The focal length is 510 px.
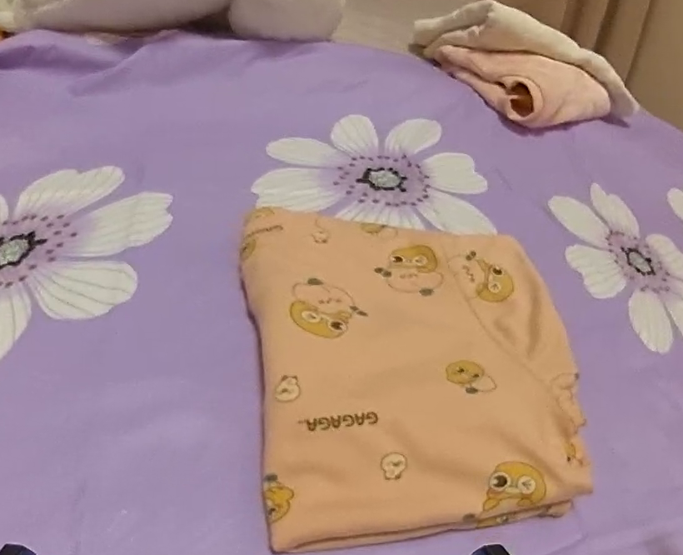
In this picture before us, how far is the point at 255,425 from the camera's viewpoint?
0.818 feet

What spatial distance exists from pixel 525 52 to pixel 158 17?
458mm

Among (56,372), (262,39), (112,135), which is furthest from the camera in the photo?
(262,39)

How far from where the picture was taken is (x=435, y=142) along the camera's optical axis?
1.834ft

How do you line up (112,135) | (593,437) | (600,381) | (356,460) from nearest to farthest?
(356,460)
(593,437)
(600,381)
(112,135)

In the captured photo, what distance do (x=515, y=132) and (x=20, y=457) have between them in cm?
61.3

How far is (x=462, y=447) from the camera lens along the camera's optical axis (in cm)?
22.9

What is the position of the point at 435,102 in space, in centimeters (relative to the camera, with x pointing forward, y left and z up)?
(60.6, -11.9, 22.0)

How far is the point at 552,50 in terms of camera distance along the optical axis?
0.608 meters

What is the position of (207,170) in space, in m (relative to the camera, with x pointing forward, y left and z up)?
(0.453, 0.117, 0.101)

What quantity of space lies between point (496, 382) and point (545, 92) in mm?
455

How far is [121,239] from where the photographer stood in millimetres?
356

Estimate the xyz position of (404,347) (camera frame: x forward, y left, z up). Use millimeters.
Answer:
(278, -34, -37)

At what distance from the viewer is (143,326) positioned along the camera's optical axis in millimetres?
290

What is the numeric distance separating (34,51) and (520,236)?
1.846 feet

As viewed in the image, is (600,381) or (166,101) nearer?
(600,381)

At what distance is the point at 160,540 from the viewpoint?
0.627 ft

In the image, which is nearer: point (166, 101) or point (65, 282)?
point (65, 282)

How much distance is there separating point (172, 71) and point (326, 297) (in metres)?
0.401

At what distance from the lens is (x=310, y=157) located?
0.502 meters

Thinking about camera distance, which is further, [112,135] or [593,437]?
[112,135]

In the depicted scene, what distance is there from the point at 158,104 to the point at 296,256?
322 mm

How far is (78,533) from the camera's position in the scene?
18.4 cm
